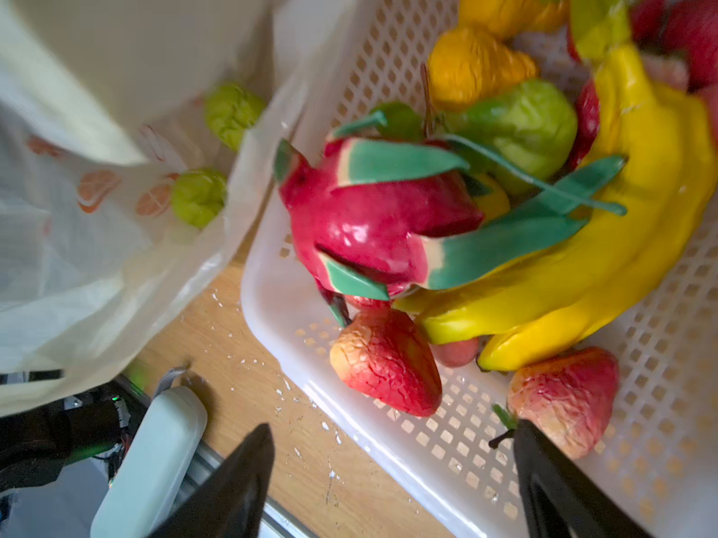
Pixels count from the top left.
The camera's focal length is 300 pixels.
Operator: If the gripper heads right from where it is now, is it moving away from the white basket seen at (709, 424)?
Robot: No.
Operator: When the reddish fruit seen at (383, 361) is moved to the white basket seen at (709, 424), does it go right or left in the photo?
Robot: Right.
